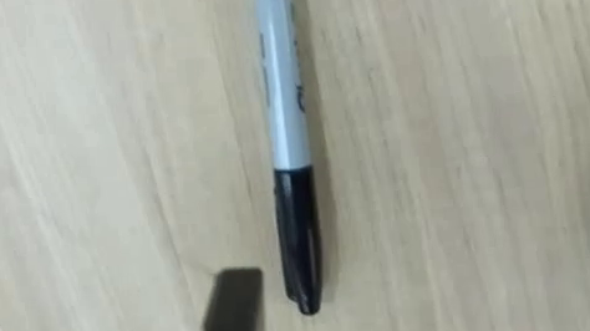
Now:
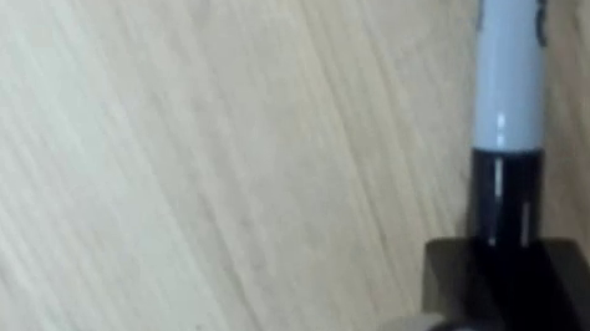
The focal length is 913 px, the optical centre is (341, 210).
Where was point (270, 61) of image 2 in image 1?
[194, 78]
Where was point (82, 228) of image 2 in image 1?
[69, 162]
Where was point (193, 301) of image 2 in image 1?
[131, 214]
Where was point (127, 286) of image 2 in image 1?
[92, 201]
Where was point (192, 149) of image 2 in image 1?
[142, 124]
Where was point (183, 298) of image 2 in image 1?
[125, 211]
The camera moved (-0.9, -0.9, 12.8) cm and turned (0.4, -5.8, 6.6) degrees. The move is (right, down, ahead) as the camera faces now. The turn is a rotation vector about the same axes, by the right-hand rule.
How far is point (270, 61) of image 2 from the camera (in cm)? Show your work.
Same point in image 1: (194, 78)
Lens distortion: small
Corrected for the turn = (194, 78) rotated by (-0.4, 5.8, -6.6) degrees = (274, 98)
Shift in y = 98 - 61 = 37 px
Pixels from centre = 98 - 210 = -112 px
Depth = (focal length * move down - pixels from centre * move ahead) / shift = (913 * (-0.9) - (-112) * 12.8) / 37 = (-821.7 - (-1433.6)) / 37 = 611.9 / 37 = 16.5 cm
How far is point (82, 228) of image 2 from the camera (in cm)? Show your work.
Same point in image 1: (69, 162)
Lens distortion: small
Corrected for the turn = (69, 162) rotated by (-0.4, 5.8, -6.6) degrees = (164, 195)
Shift in x = 164 - 82 = 82 px
Pixels from centre = 164 - 341 = -177 px
Depth = (focal length * move right - pixels from centre * move ahead) / shift = (913 * (-0.9) - (-177) * 12.8) / 82 = (-821.7 - (-2265.6)) / 82 = 1443.9 / 82 = 17.6 cm
